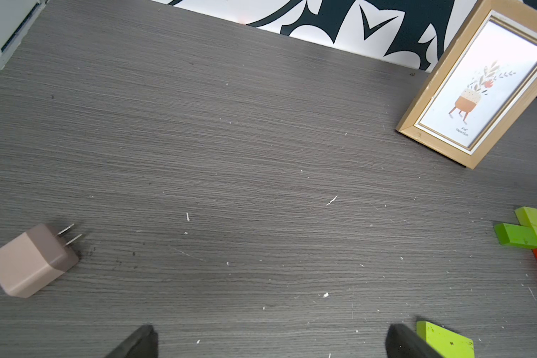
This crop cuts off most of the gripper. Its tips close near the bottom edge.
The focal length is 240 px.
[request] How far am I from the beige plug adapter, measured at the fingertips, in inches? Don't use digits.
[reply] Nine inches.
